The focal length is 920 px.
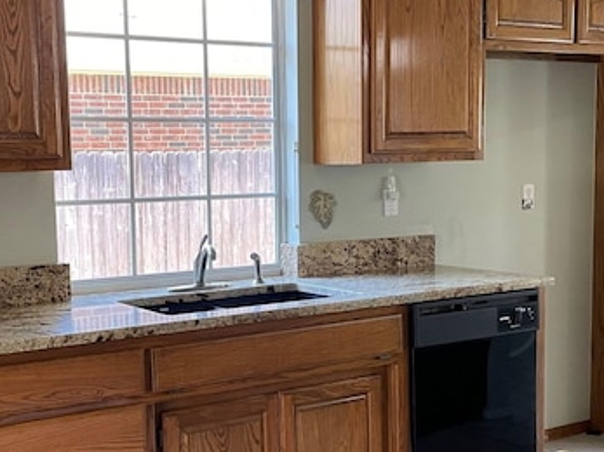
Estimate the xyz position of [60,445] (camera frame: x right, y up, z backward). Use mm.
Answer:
(-654, -596, -2422)

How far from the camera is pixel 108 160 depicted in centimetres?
329

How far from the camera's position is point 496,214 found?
4.22 metres

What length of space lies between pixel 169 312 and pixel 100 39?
3.28ft

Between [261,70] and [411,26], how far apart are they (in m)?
0.61

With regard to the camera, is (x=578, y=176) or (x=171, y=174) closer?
(x=171, y=174)

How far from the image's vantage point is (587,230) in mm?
4551

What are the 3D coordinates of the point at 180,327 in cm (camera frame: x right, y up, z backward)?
(-35, -29, -261)

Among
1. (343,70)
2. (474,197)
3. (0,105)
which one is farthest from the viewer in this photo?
(474,197)

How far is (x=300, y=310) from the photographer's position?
9.39 ft

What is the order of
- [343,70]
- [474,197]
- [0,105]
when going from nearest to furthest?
[0,105]
[343,70]
[474,197]

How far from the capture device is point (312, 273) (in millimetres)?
3624

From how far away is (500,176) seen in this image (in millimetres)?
4213

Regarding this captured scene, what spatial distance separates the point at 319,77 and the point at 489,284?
101 cm

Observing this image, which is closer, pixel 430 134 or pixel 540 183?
pixel 430 134

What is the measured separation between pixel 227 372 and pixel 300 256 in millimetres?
940

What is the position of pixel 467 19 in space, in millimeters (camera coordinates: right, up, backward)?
(608, 763, -3516)

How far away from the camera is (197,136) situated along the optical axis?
138 inches

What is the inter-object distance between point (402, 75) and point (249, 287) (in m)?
0.95

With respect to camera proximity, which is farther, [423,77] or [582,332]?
[582,332]

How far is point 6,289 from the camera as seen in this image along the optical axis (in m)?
2.92

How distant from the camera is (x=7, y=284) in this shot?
2.93 m

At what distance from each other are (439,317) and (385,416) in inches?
15.2
